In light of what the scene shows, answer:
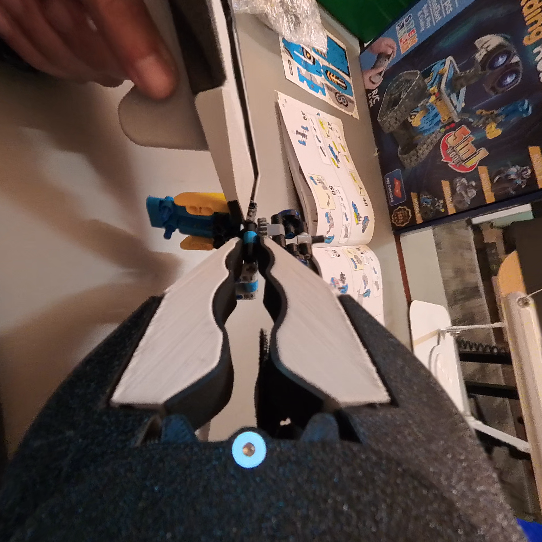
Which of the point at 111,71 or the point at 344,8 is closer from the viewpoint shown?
the point at 111,71

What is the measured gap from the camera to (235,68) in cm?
14.6

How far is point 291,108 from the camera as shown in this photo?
0.334m

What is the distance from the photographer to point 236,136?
0.128 m

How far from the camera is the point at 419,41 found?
0.421 meters

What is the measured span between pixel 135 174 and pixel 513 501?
12.060ft

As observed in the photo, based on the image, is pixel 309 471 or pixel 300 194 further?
pixel 300 194

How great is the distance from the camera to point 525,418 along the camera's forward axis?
339 mm

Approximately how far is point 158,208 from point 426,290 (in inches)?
19.62

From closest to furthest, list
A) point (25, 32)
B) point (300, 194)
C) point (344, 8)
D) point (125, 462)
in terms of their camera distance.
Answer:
point (125, 462), point (25, 32), point (300, 194), point (344, 8)

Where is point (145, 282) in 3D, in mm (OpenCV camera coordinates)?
(-88, 8, 190)

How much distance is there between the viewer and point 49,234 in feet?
0.512

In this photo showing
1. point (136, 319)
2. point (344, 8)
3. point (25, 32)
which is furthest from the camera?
point (344, 8)

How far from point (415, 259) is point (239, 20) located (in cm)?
43.3

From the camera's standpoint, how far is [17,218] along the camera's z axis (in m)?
0.147

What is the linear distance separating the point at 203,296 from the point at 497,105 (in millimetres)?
445

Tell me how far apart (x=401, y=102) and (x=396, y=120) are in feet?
0.081

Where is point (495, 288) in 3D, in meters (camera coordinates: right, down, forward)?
(2.594, 0.205, 3.507)

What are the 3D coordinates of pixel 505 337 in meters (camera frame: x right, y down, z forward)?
(2.507, 0.724, 3.248)

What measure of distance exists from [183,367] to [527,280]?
17.29 inches

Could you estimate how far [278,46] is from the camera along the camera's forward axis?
34.4 centimetres

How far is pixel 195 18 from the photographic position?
98 millimetres
